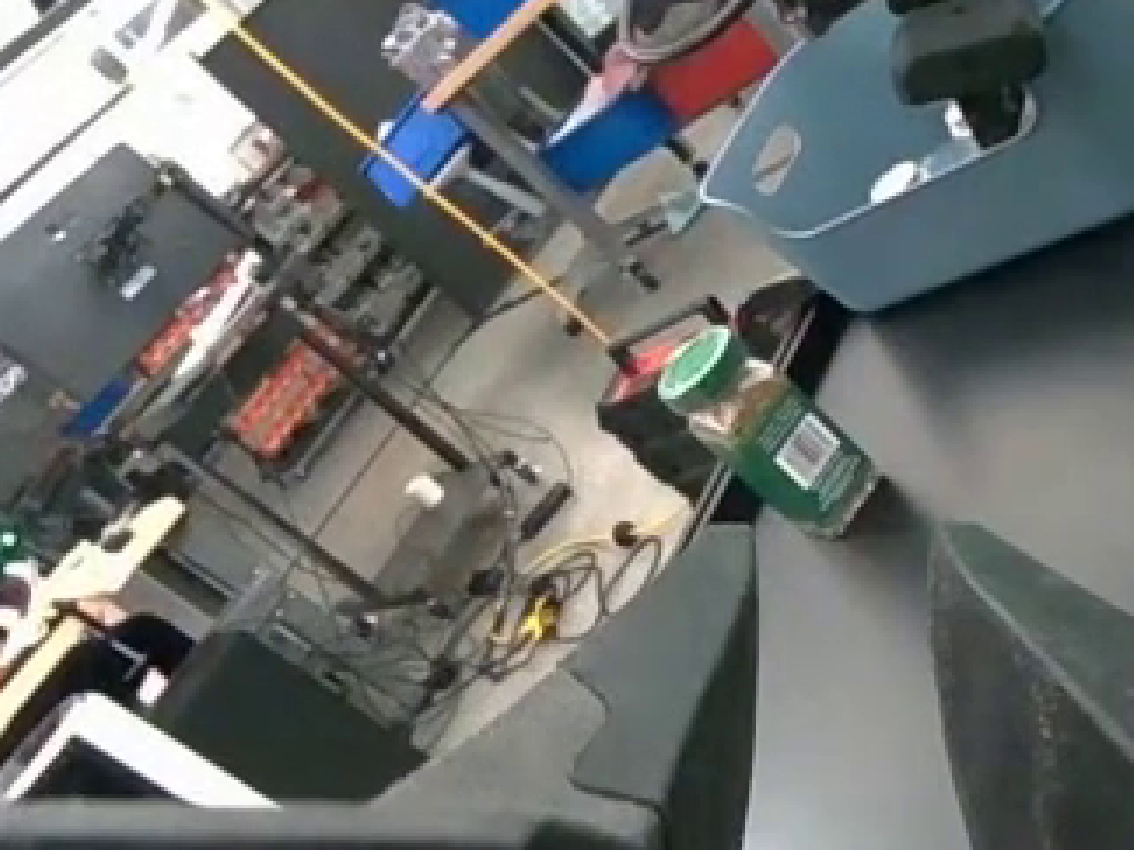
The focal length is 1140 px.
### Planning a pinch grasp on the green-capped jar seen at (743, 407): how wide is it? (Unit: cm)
About 4.7 centimetres

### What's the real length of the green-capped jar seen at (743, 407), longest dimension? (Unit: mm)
About 115 millimetres

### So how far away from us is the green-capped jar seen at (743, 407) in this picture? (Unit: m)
About 0.514 metres

